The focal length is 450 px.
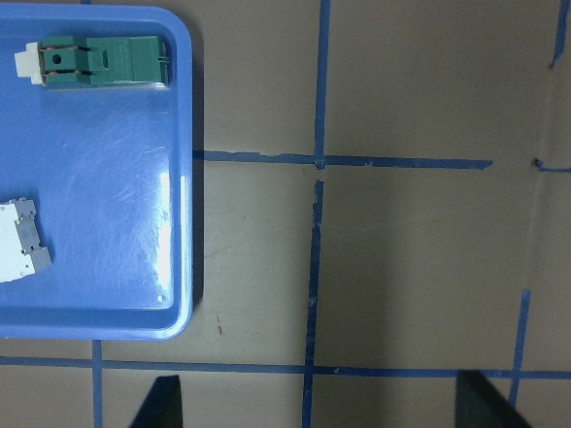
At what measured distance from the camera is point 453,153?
1.582 feet

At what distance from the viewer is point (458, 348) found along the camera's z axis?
20.30 inches

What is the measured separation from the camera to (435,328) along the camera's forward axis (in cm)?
51.1

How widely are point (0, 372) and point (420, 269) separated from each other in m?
0.491

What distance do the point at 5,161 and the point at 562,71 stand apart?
590 mm

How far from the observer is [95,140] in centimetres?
46.9

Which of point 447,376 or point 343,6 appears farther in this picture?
point 447,376

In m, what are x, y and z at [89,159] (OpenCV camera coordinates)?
(-0.206, -0.057, 0.472)

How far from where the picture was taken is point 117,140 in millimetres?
469

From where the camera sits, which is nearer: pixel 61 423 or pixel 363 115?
pixel 363 115

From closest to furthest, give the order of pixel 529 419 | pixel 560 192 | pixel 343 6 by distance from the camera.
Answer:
pixel 343 6 < pixel 560 192 < pixel 529 419

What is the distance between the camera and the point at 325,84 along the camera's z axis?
46.8cm

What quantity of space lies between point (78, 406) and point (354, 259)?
361 millimetres

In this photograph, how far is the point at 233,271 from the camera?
495 mm

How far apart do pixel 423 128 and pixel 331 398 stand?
1.053 ft

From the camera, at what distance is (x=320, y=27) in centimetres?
46.0

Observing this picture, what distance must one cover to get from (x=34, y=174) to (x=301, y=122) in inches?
11.29

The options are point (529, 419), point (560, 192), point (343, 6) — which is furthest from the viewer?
point (529, 419)

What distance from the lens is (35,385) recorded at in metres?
0.509

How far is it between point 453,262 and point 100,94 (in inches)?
16.43

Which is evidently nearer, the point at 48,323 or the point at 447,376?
the point at 48,323

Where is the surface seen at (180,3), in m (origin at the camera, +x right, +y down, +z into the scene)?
(-0.105, -0.211, 0.453)

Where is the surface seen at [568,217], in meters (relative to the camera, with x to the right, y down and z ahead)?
(0.310, 0.004, 0.496)
